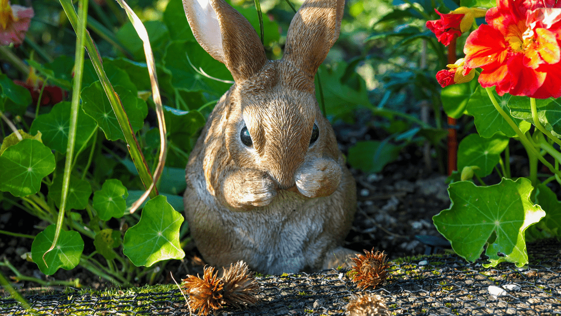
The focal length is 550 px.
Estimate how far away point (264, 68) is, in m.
0.371
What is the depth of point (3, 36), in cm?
45.0
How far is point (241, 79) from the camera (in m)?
0.373
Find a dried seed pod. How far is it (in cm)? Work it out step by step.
Position in the image: (205, 291)
Opposite edges: (205, 267), (207, 313)
Apparent span = sqrt((207 - 205)^2 + (313 - 267)^2) = 46 px
Real span: about 2.8 cm
Depth = focal length * real span / apparent span = 550 * 2.8 / 46 = 33.5 cm
